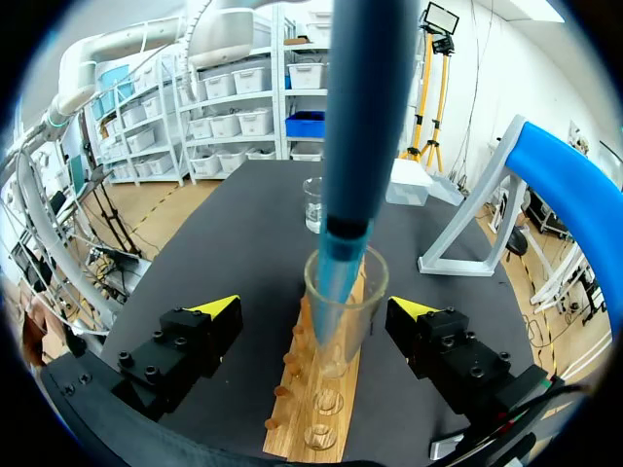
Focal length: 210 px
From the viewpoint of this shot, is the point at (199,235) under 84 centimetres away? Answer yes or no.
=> Yes
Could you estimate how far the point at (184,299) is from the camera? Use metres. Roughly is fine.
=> About 0.25 metres
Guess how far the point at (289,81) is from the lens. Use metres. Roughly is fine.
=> About 1.46 metres
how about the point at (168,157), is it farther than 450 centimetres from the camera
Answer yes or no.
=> No
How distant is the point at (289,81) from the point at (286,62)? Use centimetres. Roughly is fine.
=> About 19 centimetres
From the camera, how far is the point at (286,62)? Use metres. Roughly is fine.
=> About 1.36 metres
